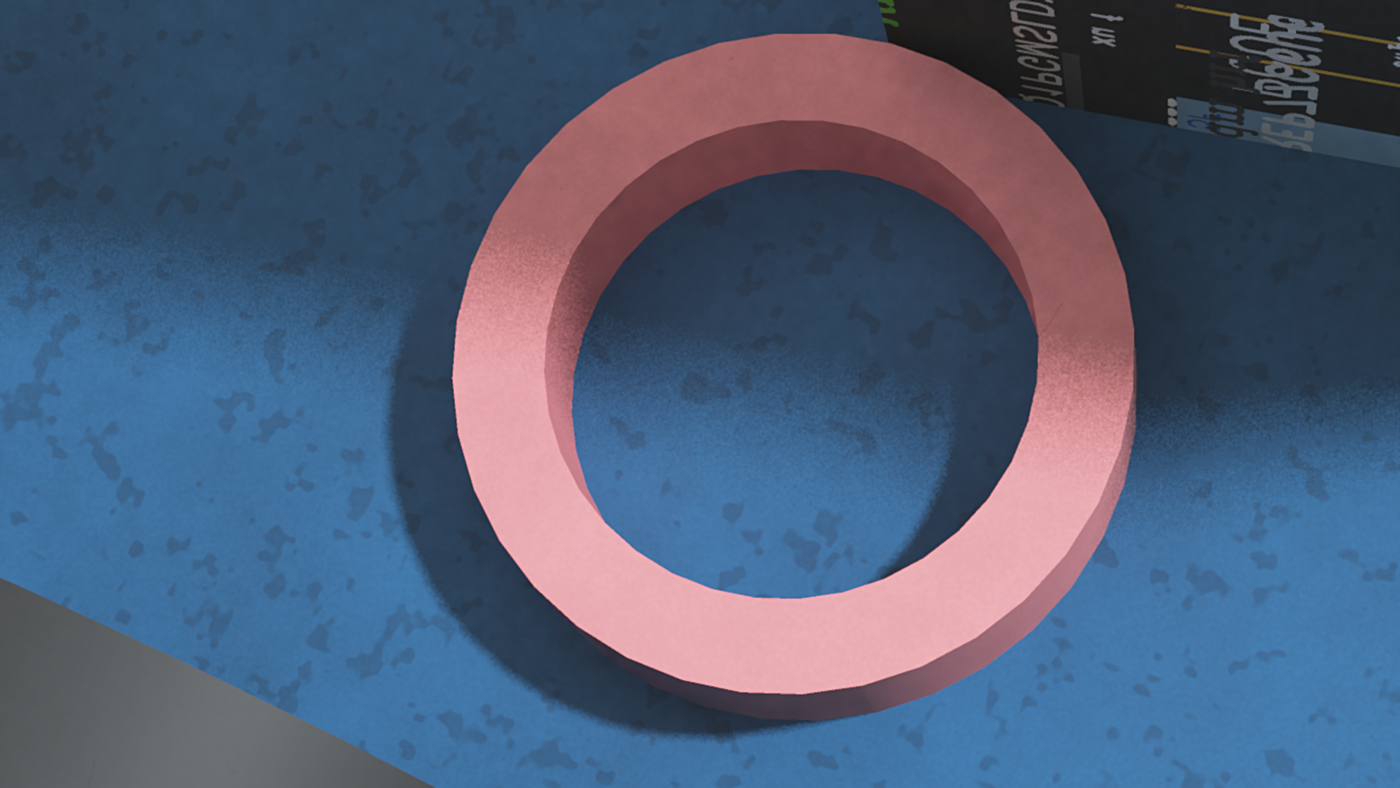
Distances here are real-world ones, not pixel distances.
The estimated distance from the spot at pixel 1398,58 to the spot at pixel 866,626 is 11cm.
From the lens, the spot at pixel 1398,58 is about 49cm away.
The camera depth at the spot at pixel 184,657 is 54cm.
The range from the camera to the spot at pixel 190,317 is 56cm.
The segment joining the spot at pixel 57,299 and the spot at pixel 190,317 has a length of 2cm.
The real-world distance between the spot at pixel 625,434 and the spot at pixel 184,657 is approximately 8cm.
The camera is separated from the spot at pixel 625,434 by 54cm.
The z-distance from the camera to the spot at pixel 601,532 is 51cm.
